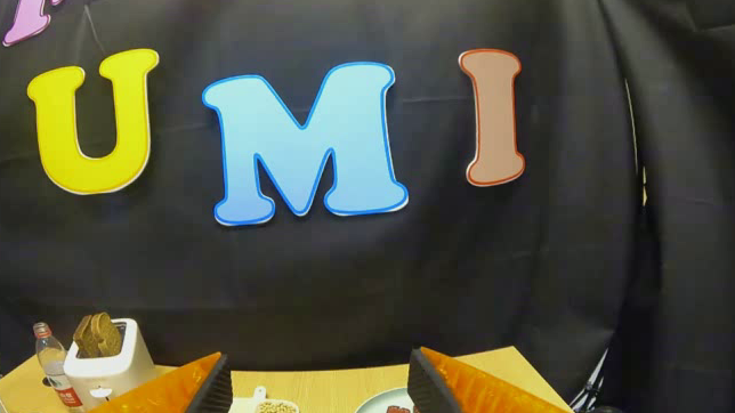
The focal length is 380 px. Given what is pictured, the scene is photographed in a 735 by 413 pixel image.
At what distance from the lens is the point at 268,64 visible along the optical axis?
611 millimetres

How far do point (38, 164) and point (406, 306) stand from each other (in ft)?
2.80

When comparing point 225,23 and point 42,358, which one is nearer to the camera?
point 42,358

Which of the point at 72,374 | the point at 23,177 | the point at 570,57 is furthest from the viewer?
the point at 570,57

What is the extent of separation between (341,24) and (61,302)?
91.2 centimetres

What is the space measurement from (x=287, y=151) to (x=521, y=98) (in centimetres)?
49.8

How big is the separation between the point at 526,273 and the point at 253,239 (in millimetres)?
585

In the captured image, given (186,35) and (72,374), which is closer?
(72,374)

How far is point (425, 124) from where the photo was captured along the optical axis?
67.0 cm

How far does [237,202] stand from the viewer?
0.63 meters

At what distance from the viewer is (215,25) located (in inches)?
22.88

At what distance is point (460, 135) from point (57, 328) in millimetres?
1025

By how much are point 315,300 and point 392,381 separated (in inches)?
9.21

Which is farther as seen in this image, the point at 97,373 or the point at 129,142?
the point at 129,142

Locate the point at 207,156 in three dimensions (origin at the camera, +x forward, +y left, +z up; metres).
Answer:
(0.614, 0.289, 0.103)

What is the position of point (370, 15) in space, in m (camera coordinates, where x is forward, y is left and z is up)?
(0.627, -0.019, 0.422)

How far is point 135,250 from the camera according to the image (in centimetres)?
60.9

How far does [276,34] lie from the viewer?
605 mm

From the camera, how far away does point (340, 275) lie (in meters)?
0.68

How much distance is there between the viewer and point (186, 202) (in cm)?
61.7

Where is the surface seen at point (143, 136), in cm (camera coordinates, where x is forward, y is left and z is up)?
(58.4, 41.8, 15.2)

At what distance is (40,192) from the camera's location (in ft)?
1.78

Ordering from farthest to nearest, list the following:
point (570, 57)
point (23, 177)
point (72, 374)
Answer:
1. point (570, 57)
2. point (23, 177)
3. point (72, 374)
